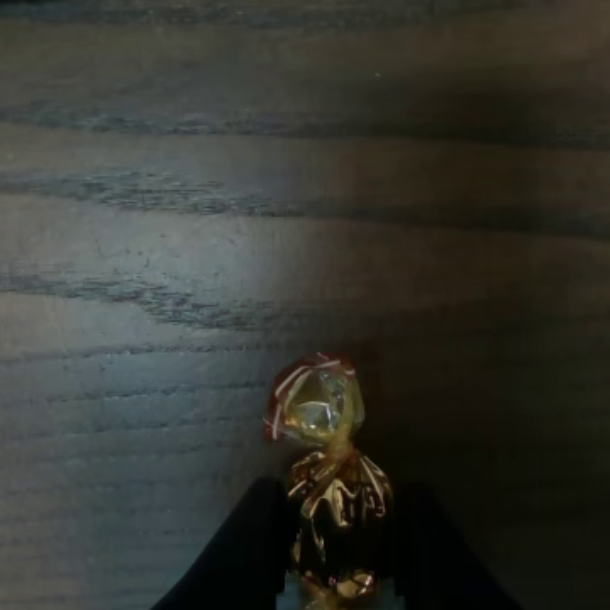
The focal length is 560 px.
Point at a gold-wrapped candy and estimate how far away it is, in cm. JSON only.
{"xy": [339, 485], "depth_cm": 9.0}
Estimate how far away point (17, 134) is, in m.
0.10
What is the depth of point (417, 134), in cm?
9.5
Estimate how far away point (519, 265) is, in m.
0.10
